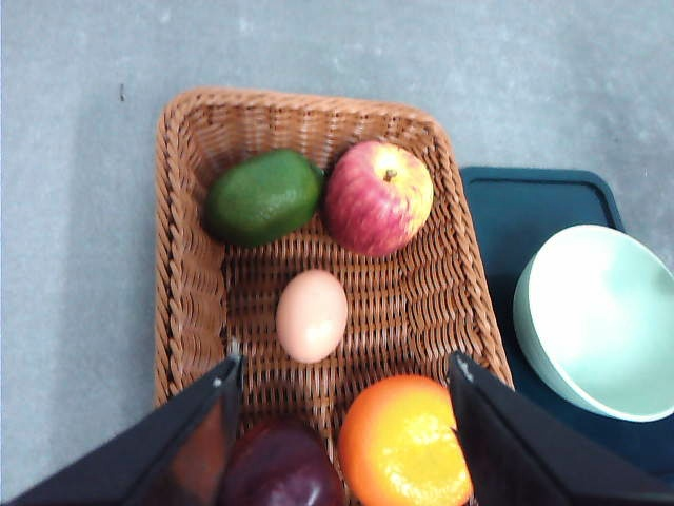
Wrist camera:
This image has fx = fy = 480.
Can you tell how far the surface at (x=649, y=38) is from the camera? Use cm. Roughly is fine. Answer in JSON. -> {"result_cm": 59}
Tell me if the surface at (x=521, y=129) is nearer to the camera than 25 cm. Answer in JSON. -> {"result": false}
closer one? the surface at (x=351, y=293) / the surface at (x=393, y=91)
Answer in JSON. -> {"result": "surface at (x=351, y=293)"}
which of the surface at (x=62, y=288) and the surface at (x=646, y=143) does the camera see from farther away
Answer in JSON. -> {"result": "surface at (x=646, y=143)"}
Judging from the image, how far is the surface at (x=20, y=472) from the surface at (x=646, y=143)? Use cm. Roughly is fine. Answer in JSON. -> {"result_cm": 60}
